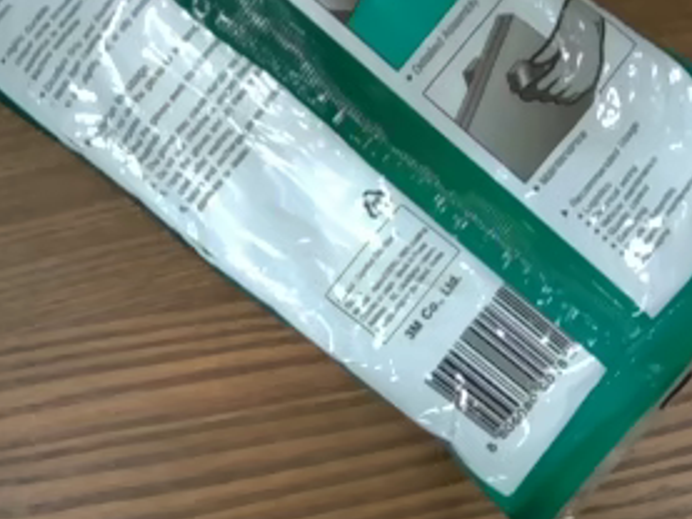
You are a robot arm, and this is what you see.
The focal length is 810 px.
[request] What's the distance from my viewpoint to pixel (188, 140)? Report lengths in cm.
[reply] 22.0 centimeters
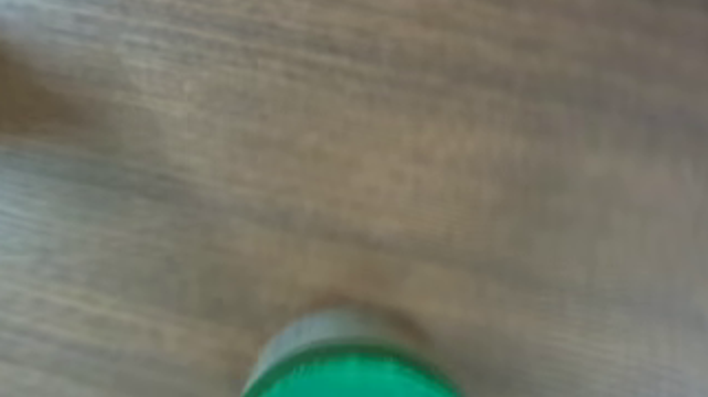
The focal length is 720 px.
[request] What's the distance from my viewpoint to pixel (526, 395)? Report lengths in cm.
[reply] 24.7 centimeters
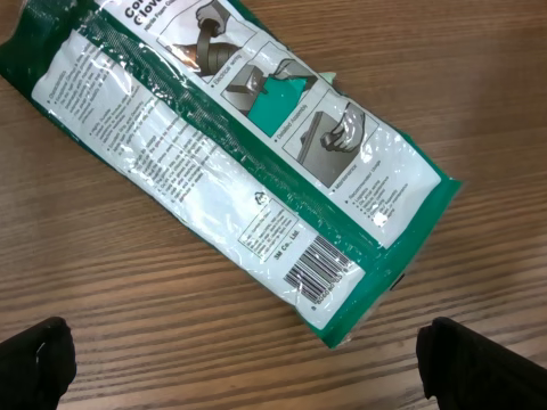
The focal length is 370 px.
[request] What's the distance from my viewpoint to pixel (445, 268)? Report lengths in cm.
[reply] 28.8 centimeters
